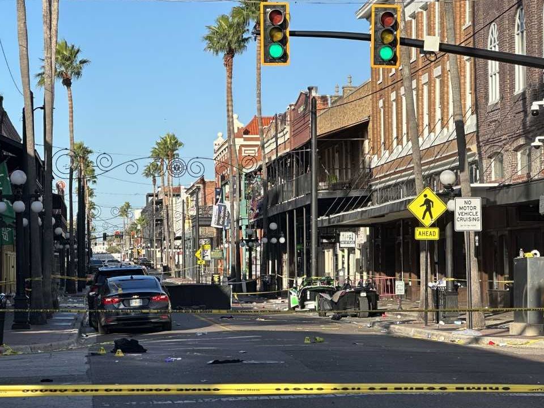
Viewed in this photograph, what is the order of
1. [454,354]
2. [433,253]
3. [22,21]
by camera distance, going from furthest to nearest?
[433,253], [22,21], [454,354]

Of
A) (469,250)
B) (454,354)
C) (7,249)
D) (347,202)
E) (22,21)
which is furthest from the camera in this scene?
(7,249)

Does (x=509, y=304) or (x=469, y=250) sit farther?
(x=509, y=304)

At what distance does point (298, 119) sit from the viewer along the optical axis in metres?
58.5

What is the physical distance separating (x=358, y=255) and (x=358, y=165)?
5.35 metres

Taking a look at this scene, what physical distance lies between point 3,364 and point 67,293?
45000 millimetres

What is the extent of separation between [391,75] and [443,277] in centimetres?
1043

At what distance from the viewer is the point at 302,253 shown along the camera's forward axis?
6112cm

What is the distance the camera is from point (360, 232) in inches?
1970

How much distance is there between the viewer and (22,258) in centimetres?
2731

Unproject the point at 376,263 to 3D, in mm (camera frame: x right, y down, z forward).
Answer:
(5122, 2903, 48596)

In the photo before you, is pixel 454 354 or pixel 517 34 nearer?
pixel 454 354

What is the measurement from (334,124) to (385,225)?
28.2ft

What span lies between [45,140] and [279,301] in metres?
15.5

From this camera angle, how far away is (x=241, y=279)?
192ft

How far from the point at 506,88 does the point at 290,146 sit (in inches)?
1161

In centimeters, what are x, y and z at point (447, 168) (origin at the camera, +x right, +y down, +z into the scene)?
(658, -133, 3729)

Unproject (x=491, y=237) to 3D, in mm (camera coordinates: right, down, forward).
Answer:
(7627, 1175, 34669)

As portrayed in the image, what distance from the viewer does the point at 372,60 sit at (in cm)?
1699

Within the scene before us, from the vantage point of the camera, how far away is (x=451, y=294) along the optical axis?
2661 centimetres

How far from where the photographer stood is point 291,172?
202 feet

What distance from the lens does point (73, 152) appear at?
189 feet

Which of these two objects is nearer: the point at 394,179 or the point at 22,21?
the point at 22,21
